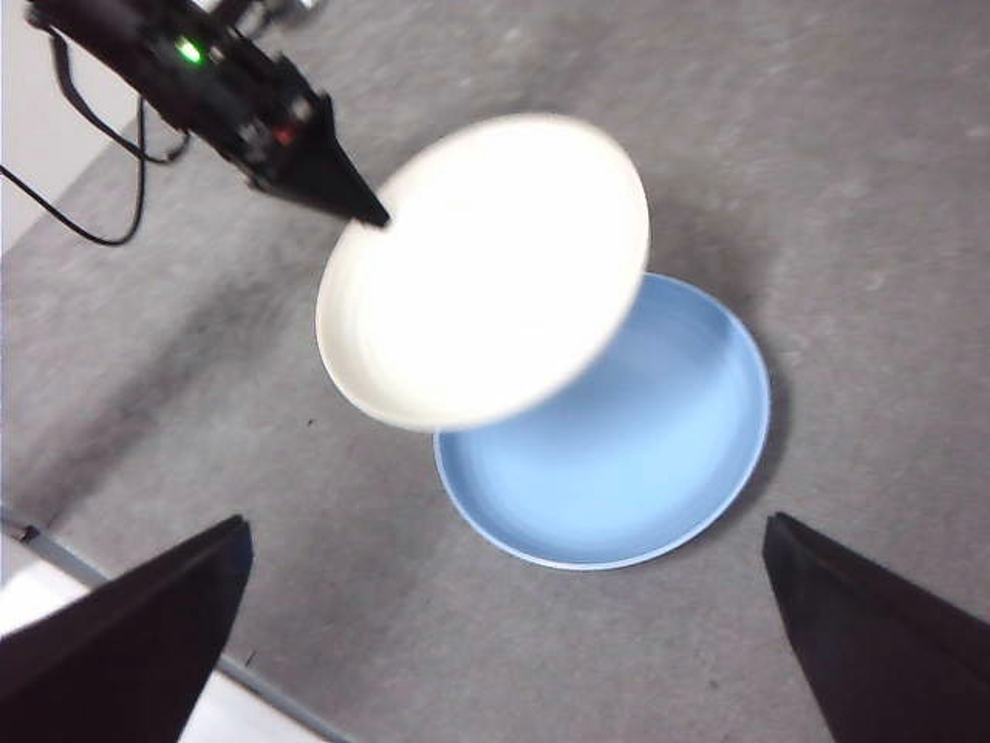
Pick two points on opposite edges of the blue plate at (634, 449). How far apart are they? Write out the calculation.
True size ≈ 18.9 cm
Edge pixels: (491, 542), (755, 342)
Apparent size = √((755 − 491)² + (542 − 342)²) = 331 px
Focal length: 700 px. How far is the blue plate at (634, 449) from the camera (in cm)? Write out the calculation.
Distance from the camera = focal length × true size / apparent size = 700 × 18.9 / 331 = 40.0 cm
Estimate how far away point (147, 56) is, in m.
0.32
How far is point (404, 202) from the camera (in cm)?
41.8
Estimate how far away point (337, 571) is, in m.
0.43
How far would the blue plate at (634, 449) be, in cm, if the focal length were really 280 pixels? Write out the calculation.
Distance from the camera = focal length × true size / apparent size = 280 × 18.9 / 331 = 16.0 cm
